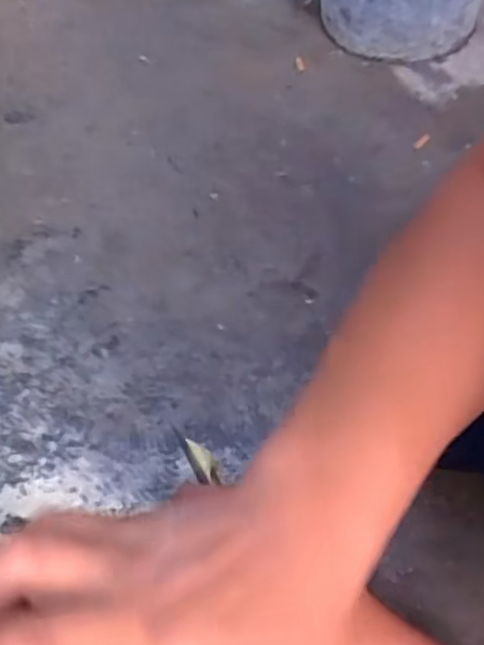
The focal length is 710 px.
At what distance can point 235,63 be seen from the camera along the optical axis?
124.7 cm

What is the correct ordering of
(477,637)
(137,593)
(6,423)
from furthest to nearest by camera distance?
1. (6,423)
2. (477,637)
3. (137,593)

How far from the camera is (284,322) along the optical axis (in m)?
0.94

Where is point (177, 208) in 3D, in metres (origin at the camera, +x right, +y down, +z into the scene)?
(-0.097, -0.172, 1.053)

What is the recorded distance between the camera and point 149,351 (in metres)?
0.92

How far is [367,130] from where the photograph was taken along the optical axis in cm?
111.2

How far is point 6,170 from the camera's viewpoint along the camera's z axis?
1102 mm

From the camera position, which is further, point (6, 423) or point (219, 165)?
point (219, 165)

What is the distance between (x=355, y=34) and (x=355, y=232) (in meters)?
0.38

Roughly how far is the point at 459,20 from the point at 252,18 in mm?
373

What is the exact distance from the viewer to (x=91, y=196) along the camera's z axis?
1073 mm

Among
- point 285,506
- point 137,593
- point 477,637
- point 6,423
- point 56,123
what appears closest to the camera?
point 137,593

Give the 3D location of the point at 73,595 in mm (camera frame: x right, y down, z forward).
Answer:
(-53, 84, 223)

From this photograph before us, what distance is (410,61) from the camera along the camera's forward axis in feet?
3.96

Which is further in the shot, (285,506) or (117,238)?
(117,238)

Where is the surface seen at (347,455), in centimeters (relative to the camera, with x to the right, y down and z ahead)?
(4.0, 5.1, 27.5)

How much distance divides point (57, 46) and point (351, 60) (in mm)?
534

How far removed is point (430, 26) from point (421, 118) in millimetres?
171

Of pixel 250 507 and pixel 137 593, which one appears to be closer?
pixel 137 593

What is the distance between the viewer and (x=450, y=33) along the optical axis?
1.18 m

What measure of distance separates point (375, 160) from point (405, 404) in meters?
0.86

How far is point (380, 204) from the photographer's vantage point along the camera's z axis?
1085 mm

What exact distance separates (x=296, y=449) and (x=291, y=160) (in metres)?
0.88
